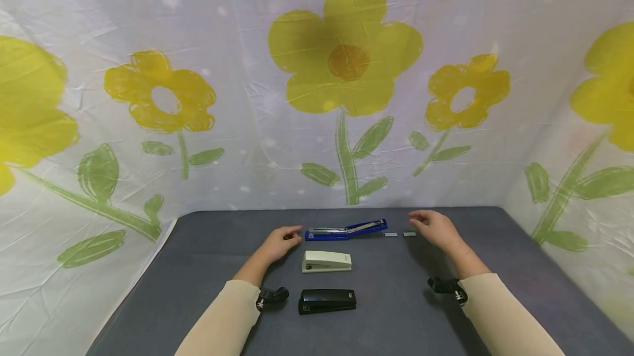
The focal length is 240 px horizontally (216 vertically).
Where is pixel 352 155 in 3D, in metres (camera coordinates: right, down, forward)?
(0.077, -0.064, 0.600)

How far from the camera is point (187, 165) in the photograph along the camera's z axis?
0.60 metres

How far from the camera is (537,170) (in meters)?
0.62

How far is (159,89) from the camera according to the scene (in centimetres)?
45.5

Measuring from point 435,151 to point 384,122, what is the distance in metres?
0.18

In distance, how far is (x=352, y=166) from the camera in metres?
0.63

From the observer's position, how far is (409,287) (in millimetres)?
541

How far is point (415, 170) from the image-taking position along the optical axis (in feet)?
2.16

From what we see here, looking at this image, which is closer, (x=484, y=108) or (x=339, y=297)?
(x=339, y=297)

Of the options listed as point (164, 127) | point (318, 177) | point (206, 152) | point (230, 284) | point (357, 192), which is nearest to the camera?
point (230, 284)

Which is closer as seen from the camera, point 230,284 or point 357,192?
point 230,284

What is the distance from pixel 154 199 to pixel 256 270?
34.1 centimetres

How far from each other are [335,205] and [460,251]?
0.37 m

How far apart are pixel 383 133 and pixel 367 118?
0.07m

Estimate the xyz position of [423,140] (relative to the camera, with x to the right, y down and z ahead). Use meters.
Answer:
(0.250, -0.104, 0.590)

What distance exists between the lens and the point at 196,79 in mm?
447

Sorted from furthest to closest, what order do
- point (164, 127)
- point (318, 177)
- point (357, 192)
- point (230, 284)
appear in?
point (357, 192), point (318, 177), point (164, 127), point (230, 284)

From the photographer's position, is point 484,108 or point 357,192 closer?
point 484,108

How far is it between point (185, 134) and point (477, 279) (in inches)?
26.08

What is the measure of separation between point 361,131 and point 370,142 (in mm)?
47

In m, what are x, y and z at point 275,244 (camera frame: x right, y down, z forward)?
(-0.108, 0.170, 0.549)

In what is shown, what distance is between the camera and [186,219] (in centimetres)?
71.2

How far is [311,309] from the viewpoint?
49.5cm
